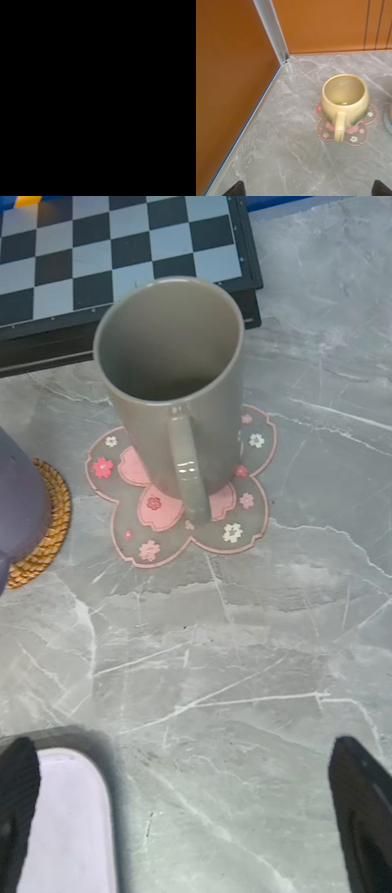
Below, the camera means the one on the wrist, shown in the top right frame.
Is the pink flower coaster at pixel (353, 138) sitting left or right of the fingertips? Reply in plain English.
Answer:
To bring the tool in line with the pink flower coaster at pixel (353, 138), nudge it right.
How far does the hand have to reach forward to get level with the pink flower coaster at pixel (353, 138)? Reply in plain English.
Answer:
The approach-axis offset between the TCP and the pink flower coaster at pixel (353, 138) is 17.6 cm.
